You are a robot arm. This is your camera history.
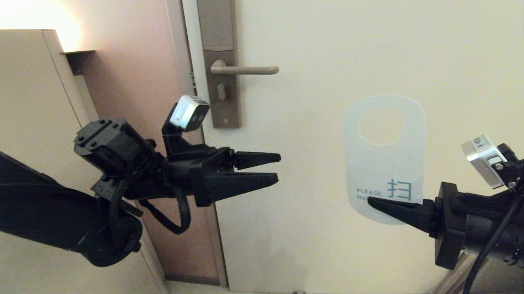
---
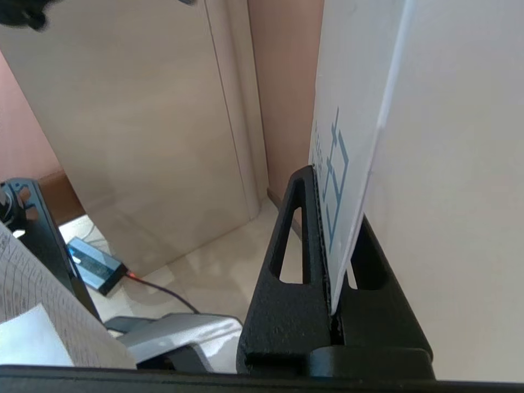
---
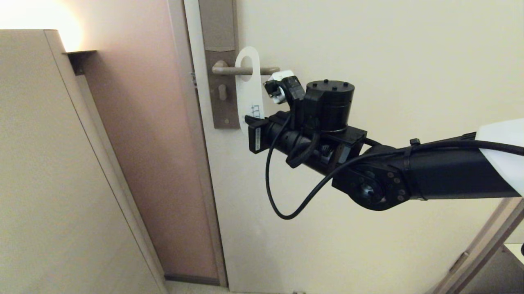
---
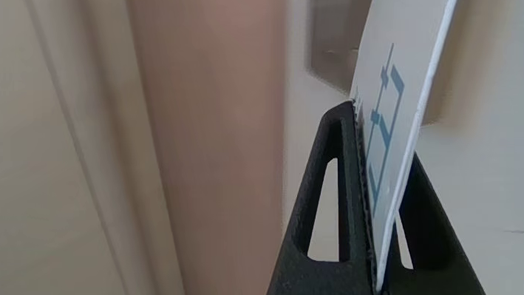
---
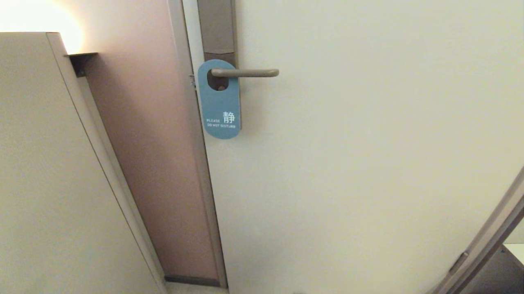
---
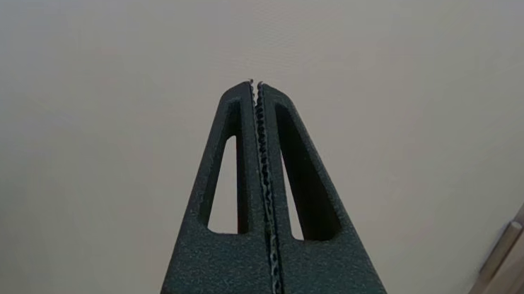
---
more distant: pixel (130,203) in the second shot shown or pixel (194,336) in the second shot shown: Pixel (130,203) in the second shot shown
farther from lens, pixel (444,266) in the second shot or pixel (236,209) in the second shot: Pixel (236,209) in the second shot
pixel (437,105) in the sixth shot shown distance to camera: 545 millimeters
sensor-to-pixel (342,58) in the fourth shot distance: 237 millimeters
